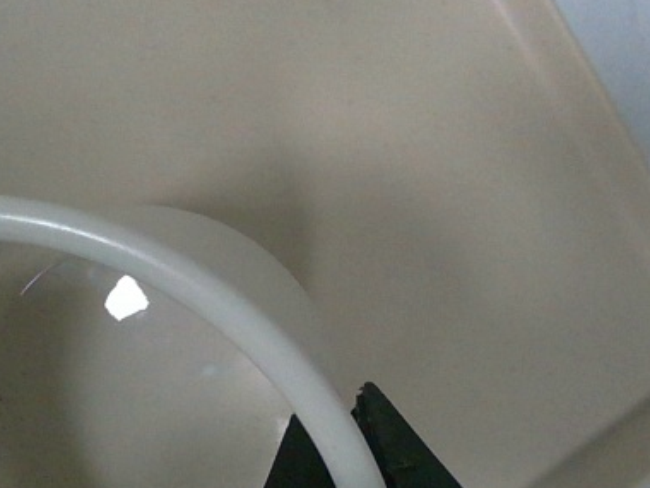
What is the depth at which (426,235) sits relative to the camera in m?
0.20

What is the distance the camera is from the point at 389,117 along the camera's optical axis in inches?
7.62

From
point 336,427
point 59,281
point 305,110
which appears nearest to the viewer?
point 336,427

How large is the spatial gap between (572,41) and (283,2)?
0.08 metres

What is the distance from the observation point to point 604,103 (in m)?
0.20

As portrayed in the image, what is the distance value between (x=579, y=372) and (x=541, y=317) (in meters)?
0.02

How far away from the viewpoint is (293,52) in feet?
0.61

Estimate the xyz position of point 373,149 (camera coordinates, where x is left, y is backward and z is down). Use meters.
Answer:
(-0.013, -0.192, -0.026)

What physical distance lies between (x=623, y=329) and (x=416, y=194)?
0.245 ft

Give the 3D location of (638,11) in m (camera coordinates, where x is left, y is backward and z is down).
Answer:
(-0.094, -0.215, -0.070)

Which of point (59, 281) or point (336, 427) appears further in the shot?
point (59, 281)

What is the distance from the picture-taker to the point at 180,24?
0.18 m

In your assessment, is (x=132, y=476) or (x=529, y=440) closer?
(x=132, y=476)

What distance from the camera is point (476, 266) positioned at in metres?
0.20

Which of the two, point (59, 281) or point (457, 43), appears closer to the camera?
point (59, 281)

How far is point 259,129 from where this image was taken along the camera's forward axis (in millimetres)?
184

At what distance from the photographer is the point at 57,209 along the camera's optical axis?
2.83 inches

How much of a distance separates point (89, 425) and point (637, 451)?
154mm

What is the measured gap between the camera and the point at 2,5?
169 millimetres

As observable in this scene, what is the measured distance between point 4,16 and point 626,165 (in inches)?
6.95

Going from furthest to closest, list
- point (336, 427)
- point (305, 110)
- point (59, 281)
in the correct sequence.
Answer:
point (305, 110) → point (59, 281) → point (336, 427)

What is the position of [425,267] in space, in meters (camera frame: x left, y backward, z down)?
(-0.028, -0.195, 0.007)

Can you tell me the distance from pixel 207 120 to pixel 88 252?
115 millimetres
